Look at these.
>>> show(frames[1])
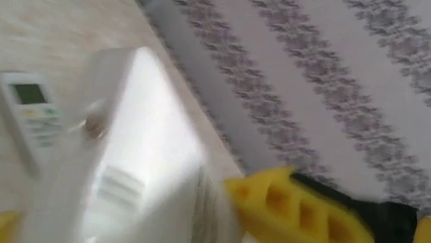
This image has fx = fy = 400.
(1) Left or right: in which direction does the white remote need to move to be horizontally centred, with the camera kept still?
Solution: Right
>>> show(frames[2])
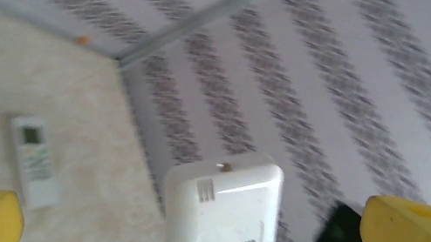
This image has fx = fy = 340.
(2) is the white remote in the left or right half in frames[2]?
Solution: Left
